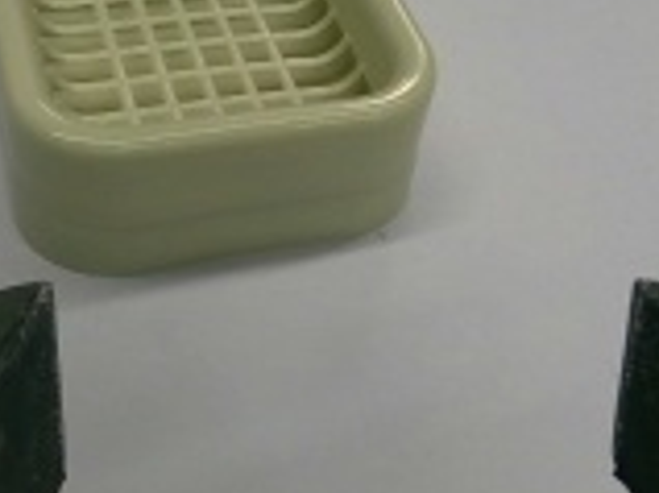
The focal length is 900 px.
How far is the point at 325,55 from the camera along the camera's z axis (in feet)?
0.665

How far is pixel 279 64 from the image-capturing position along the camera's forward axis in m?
0.201

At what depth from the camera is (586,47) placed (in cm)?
25.0

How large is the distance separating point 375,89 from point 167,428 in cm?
8.3

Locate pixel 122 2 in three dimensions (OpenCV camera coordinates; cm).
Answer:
(-4.9, -5.7, 21.0)

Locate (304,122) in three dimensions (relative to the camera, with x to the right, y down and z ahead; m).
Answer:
(-0.005, -0.023, 0.167)

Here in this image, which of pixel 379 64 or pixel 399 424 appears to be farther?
pixel 379 64

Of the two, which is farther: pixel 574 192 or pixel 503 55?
pixel 503 55

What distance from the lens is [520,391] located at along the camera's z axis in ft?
0.579

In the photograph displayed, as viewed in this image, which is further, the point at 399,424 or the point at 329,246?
the point at 329,246

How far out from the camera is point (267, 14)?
8.40 inches

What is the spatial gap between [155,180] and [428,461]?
0.233ft

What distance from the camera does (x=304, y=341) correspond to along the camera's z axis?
0.175 meters

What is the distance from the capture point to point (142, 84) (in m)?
0.191

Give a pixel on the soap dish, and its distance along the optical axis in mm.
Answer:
[196, 31], 210 mm

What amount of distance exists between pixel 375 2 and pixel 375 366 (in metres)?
0.078

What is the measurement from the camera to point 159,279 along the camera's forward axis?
179mm
